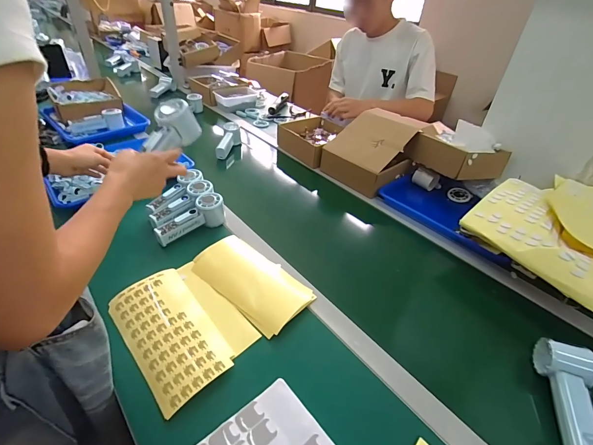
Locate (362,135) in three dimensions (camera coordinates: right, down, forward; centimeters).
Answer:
(18.2, -24.1, 86.9)

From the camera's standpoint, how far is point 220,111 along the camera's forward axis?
4.149 feet

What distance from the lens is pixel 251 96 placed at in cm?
123.3

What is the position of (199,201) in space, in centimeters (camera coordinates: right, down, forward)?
(-20.8, -4.4, 67.5)

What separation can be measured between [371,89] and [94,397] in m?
1.281

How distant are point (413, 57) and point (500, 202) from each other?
29.00 inches

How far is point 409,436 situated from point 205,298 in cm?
36.7

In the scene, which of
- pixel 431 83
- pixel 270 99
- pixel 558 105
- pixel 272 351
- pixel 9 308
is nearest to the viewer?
pixel 9 308

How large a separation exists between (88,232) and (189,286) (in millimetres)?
256

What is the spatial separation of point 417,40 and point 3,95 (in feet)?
4.063

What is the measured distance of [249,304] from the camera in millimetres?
546

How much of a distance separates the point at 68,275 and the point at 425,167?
812 mm

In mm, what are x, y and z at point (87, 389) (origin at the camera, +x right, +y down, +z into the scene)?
(-265, 212, 400)

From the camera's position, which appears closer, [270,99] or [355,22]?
[355,22]

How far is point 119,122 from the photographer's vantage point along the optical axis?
1015 millimetres

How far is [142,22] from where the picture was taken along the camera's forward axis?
2226 millimetres

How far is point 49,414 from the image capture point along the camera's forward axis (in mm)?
388

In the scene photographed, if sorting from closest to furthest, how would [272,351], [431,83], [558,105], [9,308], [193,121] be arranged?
1. [9,308]
2. [272,351]
3. [193,121]
4. [558,105]
5. [431,83]

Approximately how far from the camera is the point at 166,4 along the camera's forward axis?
1233mm

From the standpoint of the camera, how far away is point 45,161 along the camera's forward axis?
545mm

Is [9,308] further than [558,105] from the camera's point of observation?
No

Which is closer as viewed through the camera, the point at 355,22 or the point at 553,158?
the point at 553,158

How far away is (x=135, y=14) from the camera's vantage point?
2187 mm
